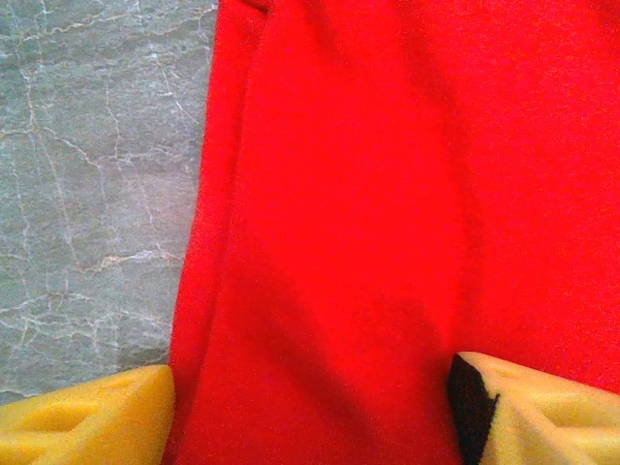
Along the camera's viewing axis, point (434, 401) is 10.0 cm out.
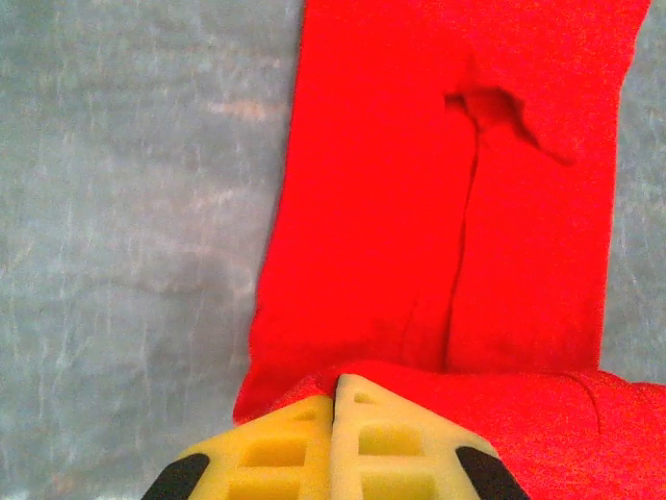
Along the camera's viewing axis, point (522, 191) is 27.2 cm out.
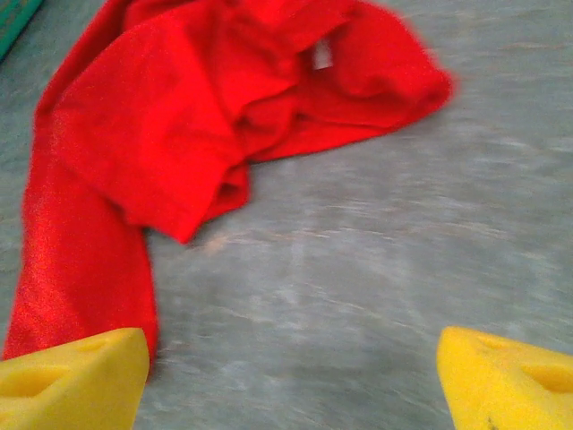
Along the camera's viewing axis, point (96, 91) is 25.4 cm out.
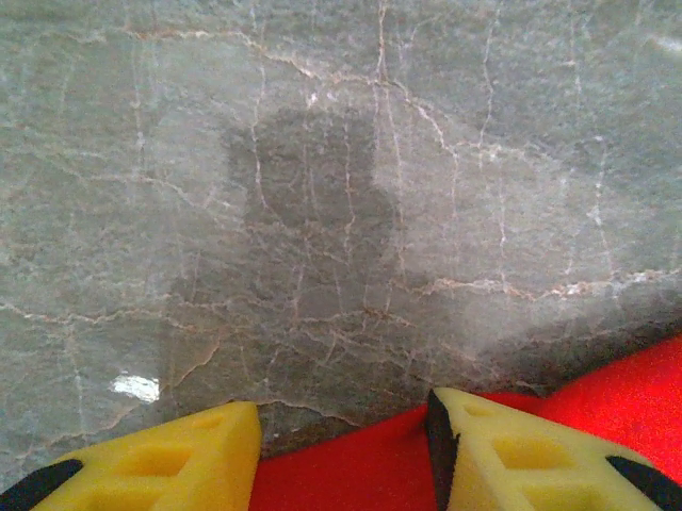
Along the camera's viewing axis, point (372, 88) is 8.2 cm out.
